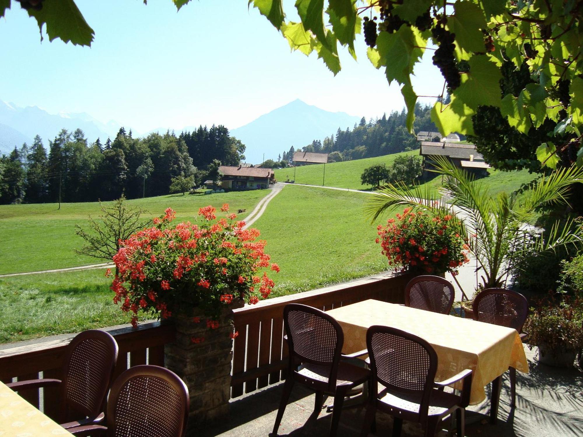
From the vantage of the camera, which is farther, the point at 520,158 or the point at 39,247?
the point at 39,247

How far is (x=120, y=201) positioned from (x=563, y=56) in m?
21.6

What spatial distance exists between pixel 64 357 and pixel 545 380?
5077 mm

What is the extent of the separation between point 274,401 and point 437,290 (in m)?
2.33

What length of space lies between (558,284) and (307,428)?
8.40 meters

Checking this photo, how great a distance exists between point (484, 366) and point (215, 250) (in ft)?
7.84

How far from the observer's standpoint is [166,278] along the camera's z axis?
371 cm

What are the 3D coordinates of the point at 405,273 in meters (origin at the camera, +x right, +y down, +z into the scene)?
(1.75, 0.84, 7.04)

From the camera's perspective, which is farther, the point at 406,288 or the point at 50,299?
the point at 50,299

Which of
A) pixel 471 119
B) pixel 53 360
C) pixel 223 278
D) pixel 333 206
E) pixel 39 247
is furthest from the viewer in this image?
pixel 333 206

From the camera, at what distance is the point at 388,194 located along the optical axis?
24.4ft

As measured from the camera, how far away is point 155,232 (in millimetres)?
4035

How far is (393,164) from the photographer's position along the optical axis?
75812 millimetres

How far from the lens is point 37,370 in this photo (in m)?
3.14

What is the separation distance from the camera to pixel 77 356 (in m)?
2.93

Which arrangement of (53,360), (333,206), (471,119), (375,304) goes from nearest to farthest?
(471,119) < (53,360) < (375,304) < (333,206)

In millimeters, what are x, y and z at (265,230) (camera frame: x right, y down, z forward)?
(-2224, 1056, 39156)

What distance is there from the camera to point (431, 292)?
5520mm

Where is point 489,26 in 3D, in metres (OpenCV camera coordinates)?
(0.92, -0.89, 2.13)

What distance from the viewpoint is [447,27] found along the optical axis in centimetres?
133

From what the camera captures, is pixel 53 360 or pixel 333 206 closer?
pixel 53 360

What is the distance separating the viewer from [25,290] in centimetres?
1962

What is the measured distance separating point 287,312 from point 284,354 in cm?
136
